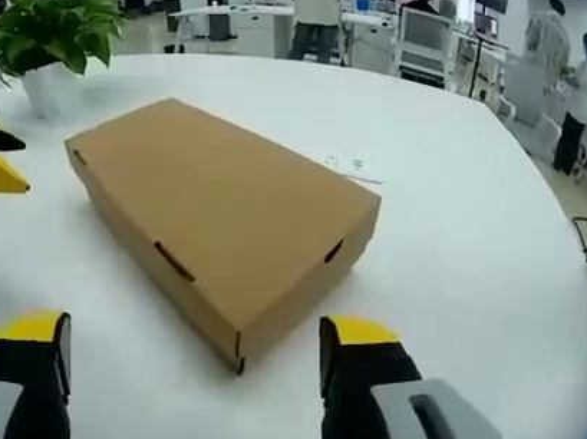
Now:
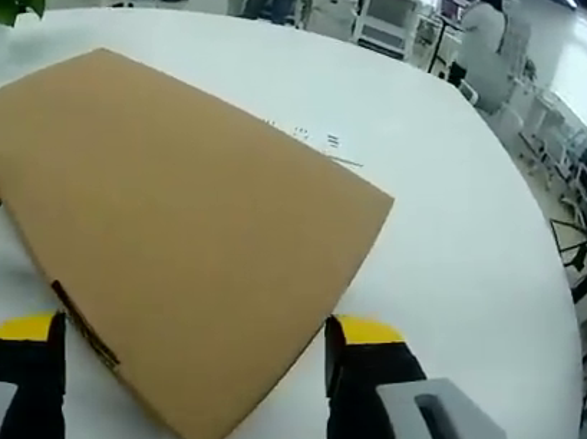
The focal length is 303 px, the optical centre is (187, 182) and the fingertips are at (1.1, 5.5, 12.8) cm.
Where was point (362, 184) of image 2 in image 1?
[357, 190]
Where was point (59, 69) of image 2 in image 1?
[135, 116]
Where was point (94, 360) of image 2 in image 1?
[163, 317]
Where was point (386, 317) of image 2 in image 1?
[385, 316]
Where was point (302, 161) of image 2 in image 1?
[307, 176]
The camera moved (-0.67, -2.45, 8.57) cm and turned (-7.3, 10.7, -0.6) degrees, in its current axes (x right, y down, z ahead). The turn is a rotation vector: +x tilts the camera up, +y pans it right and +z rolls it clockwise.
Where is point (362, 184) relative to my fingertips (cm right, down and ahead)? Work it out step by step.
In image 1: (357, 190)
Lens distortion: noticeable, but triangulation still works here
Corrected for the turn = (357, 190) rotated by (7.3, -10.7, 0.6) degrees = (290, 153)
Parallax in x = 290 - 362 = -72 px
Pixels from centre = 290 - 187 = 103 px
Depth = (focal length × move right - pixels from centre × move ahead) / parallax = (303 × (-0.67) - 103 × 8.57) / (-72) = (-203.01 - 882.71) / (-72) = -1085.72 / (-72) = 15.1 cm
Right of the camera ≈ 9.9 cm
Down from the camera ≈ 0.1 cm
From the fingertips = (right, down, depth) - fingertips = (9.9, 0.1, 15.1) - (1.1, 5.5, 12.8) = (8.8, -5.4, 2.3) cm
If I closed now, would that point be between the fingertips? no
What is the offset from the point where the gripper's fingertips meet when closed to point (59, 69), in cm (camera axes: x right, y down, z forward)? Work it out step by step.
In image 1: (135, 116)
Lens distortion: too large to triangulate
Depth ≈ 24.7 cm
Right of the camera ≈ -11.7 cm
Down from the camera ≈ -10.4 cm
From the fingertips = (right, down, depth) - fingertips = (-11.7, -10.4, 24.7) - (1.1, 5.5, 12.8) = (-12.8, -15.9, 11.9) cm
If I closed now, would that point be between the fingertips? no
